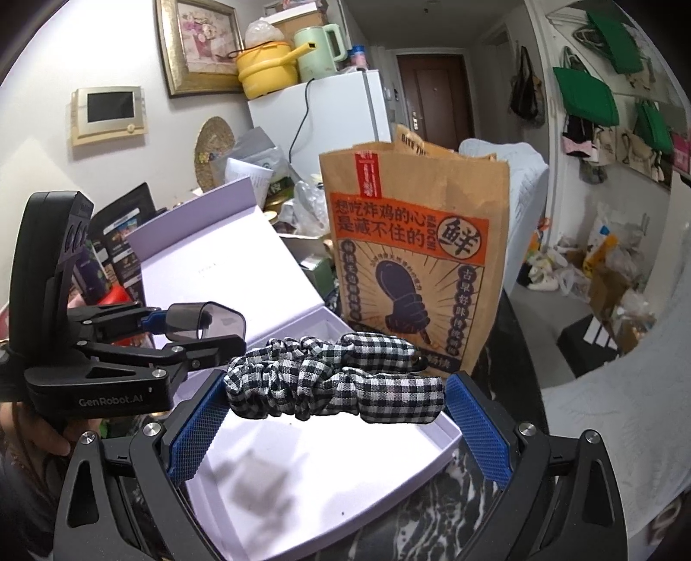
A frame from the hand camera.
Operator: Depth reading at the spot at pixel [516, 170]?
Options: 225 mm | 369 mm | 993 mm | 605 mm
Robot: 369 mm
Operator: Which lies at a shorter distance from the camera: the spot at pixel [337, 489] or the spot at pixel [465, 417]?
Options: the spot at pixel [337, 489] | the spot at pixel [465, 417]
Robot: the spot at pixel [465, 417]
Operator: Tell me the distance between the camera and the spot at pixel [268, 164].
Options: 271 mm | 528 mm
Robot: 528 mm
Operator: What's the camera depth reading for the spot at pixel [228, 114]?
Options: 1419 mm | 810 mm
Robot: 810 mm
